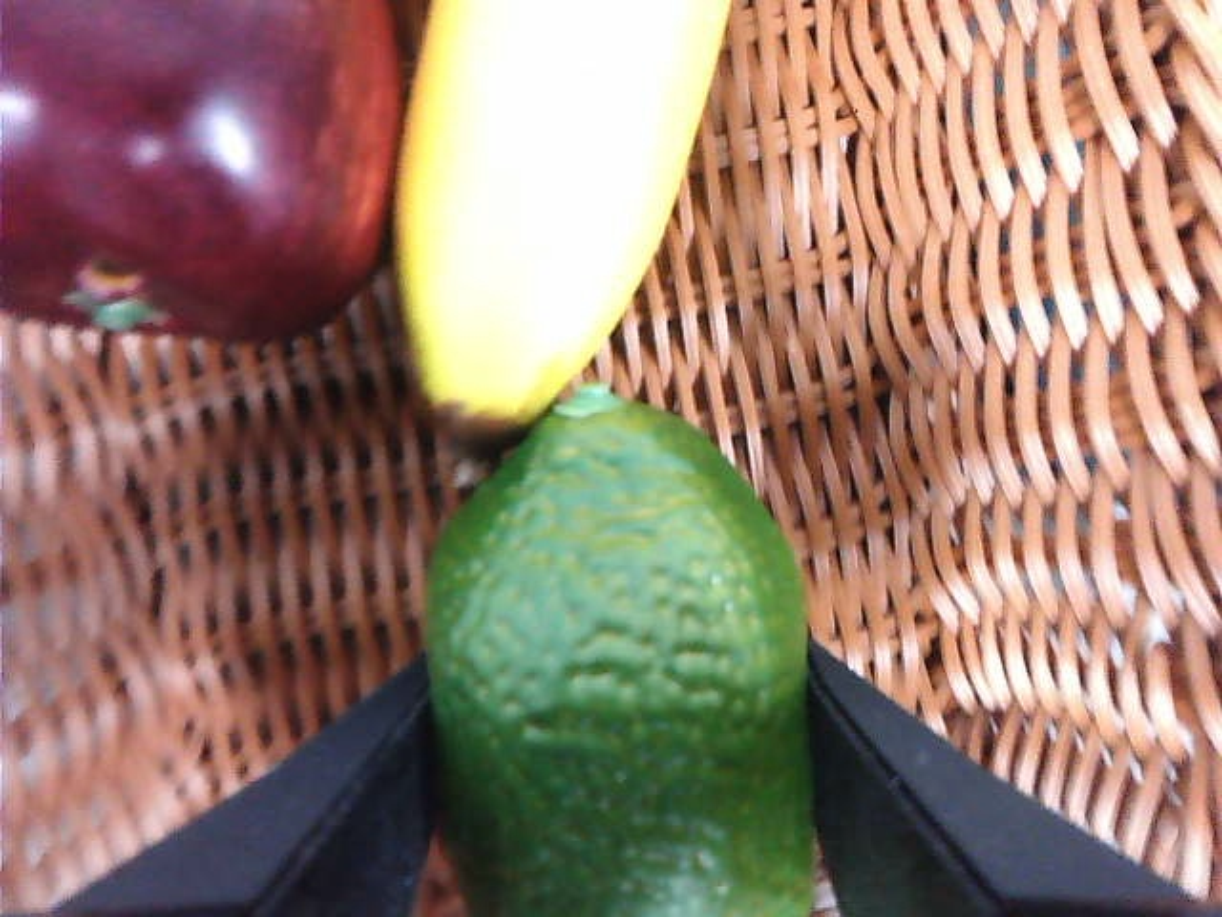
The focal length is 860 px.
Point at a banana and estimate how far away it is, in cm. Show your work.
Pixel: (526, 193)
Endpoints: (400, 177), (664, 233)
Apparent size = √((664 - 400)² + (233 - 177)²) = 270 px
Physical size ≈ 3.7 cm
Depth = focal length × physical size / apparent size = 860 × 3.7 / 270 = 11.8 cm
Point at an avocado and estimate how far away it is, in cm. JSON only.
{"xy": [623, 669], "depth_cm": 8.7}
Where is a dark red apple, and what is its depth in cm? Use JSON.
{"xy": [193, 155], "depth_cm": 9.5}
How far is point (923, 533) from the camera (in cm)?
15.7
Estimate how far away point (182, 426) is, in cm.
15.1
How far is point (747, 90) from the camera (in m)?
0.155
